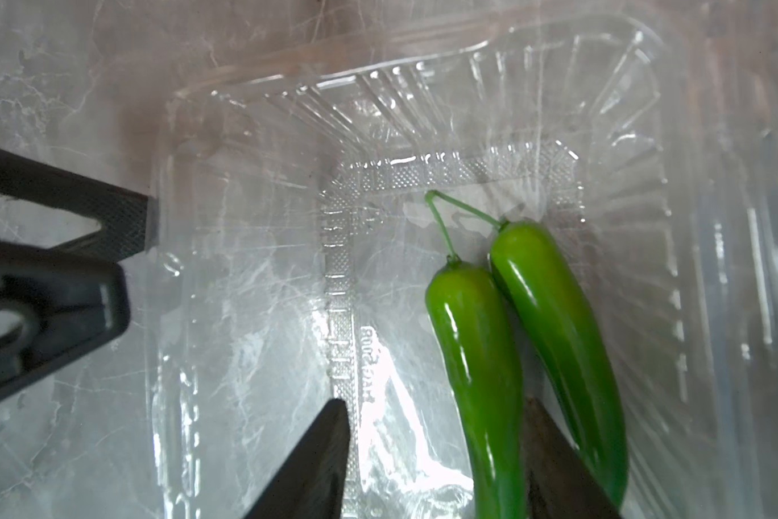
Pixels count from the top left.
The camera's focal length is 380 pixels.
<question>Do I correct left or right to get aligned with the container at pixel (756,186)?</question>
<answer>right</answer>
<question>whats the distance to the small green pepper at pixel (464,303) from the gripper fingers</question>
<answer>around 3.0 cm</answer>
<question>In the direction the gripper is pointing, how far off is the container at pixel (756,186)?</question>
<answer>around 4.6 cm</answer>
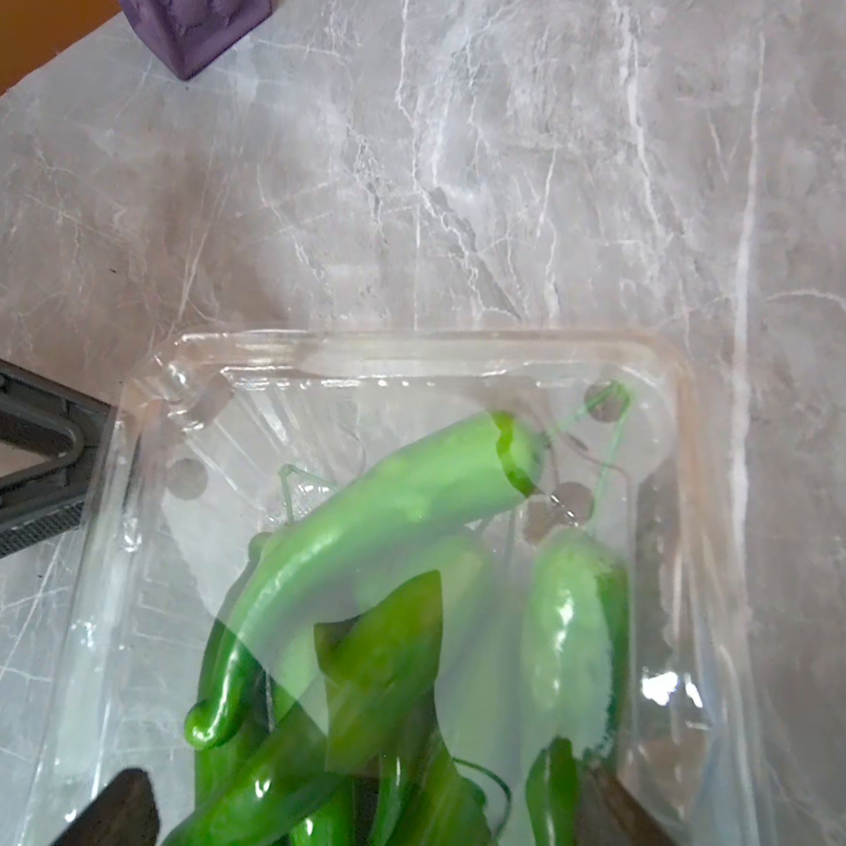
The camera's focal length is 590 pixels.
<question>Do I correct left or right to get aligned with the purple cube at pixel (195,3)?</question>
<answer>left</answer>
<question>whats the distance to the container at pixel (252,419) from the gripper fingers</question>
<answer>around 13.7 cm</answer>
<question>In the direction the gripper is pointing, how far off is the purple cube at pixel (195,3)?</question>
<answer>around 25.7 cm</answer>
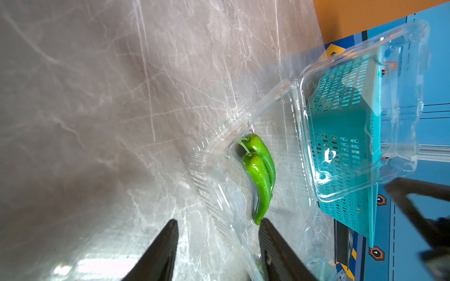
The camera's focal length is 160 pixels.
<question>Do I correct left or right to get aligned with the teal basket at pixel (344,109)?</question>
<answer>right</answer>
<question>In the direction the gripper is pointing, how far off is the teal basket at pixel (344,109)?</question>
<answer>around 16.6 cm</answer>
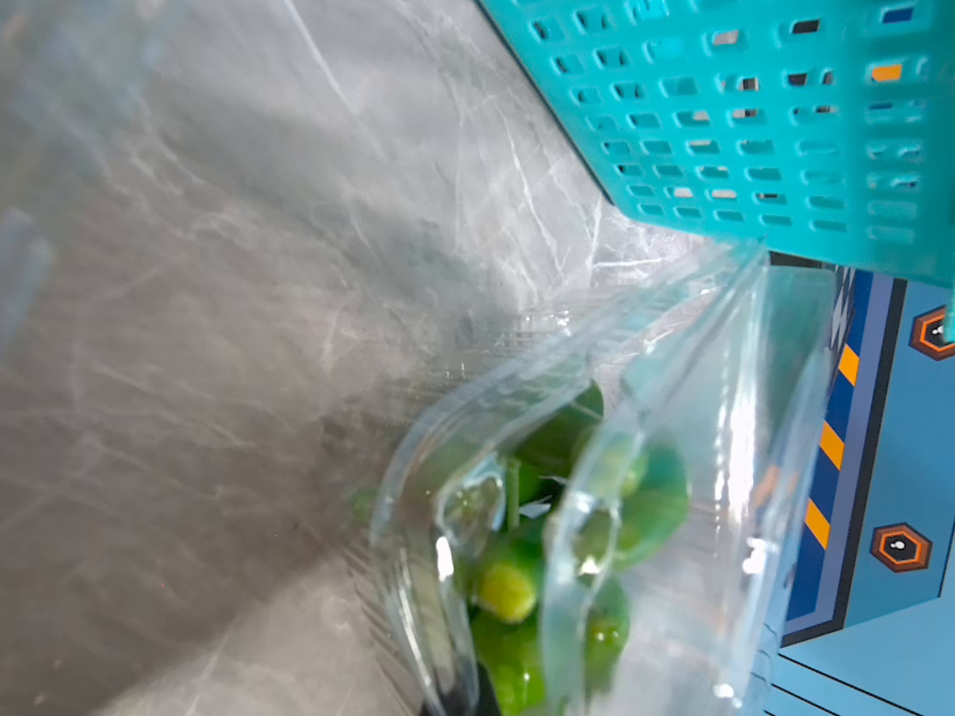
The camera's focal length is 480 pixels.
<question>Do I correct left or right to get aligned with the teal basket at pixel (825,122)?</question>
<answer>right</answer>
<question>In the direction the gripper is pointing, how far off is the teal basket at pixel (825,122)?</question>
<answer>around 6.1 cm</answer>
